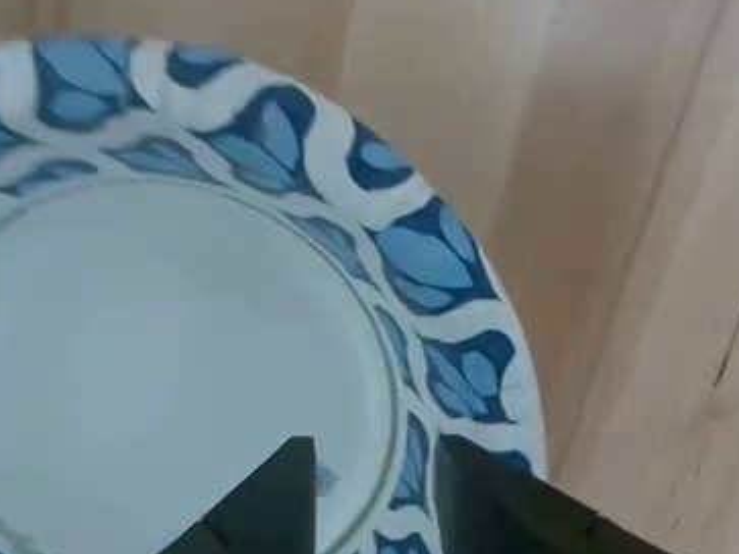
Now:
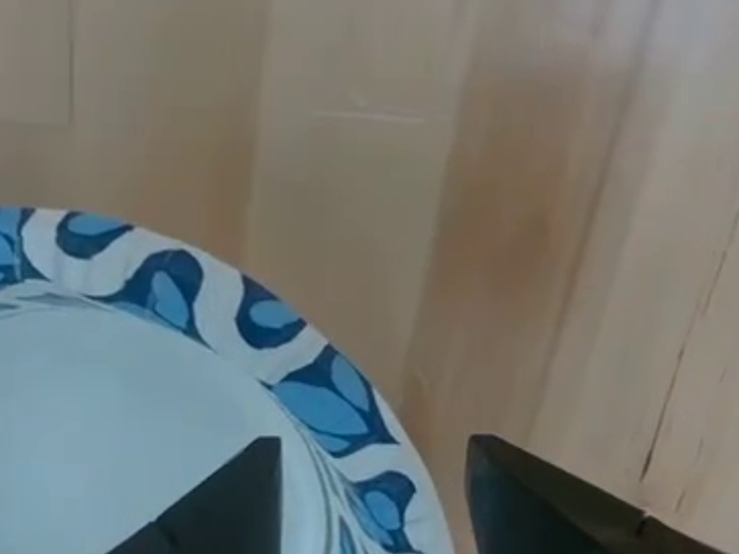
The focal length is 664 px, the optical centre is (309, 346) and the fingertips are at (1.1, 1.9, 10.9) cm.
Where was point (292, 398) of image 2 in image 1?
[397, 245]
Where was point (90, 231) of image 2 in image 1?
[200, 60]
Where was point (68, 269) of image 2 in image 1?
[175, 100]
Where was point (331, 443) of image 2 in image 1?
[434, 298]
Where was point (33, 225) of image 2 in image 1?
[141, 50]
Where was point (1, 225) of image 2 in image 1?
[107, 50]
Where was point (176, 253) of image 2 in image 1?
[286, 89]
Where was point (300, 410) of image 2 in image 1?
[404, 260]
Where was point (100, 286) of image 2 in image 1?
[208, 118]
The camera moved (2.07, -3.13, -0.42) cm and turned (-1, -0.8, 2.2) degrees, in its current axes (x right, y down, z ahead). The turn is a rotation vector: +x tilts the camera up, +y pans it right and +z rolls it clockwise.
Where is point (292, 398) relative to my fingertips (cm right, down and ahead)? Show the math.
Match in image 1: (397, 245)
Lens distortion: small
With the camera's turn undone = (397, 245) rotated by (1, 0.8, -2.2) degrees = (403, 229)
Parallax in y = 229 - 398 = -169 px
Pixels from centre = 229 - 346 = -117 px
Depth = (focal length * move down - pixels from centre * move ahead) / parallax = (664 * (-3.13) - (-117) * (-0.42)) / (-169) = (-2078.32 - 49.14) / (-169) = -2127.46 / (-169) = 12.6 cm
Right of the camera = (x - centre x) * depth / focal length = (292 - 309) * 12.6 / 664 = -0.3 cm
Down from the camera = (y - centre y) * depth / focal length = (398 - 346) * 12.6 / 664 = 1.0 cm
Offset = (right, down, depth) - fingertips = (-0.3, 1.0, 12.6) - (1.1, 1.9, 10.9) = (-1.4, -0.9, 1.7) cm
Between the fingers? no
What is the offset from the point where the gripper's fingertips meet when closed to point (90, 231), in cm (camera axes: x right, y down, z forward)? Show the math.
Match in image 1: (200, 60)
Lens distortion: small
With the camera's turn undone = (200, 60) rotated by (1, 0.8, -2.2) degrees = (198, 51)
Parallax in y = 51 - 231 = -180 px
Pixels from centre = 51 - 346 = -295 px
Depth = (focal length * move down - pixels from centre * move ahead) / parallax = (664 * (-3.13) - (-295) * (-0.42)) / (-180) = (-2078.32 - 123.9) / (-180) = -2202.22 / (-180) = 12.2 cm
Right of the camera = (x - centre x) * depth / focal length = (90 - 309) * 12.2 / 664 = -4.0 cm
Down from the camera = (y - centre y) * depth / focal length = (231 - 346) * 12.2 / 664 = -2.1 cm
Offset = (right, down, depth) - fingertips = (-4.0, -2.1, 12.2) - (1.1, 1.9, 10.9) = (-5.1, -4.0, 1.3) cm
Between the fingers? no
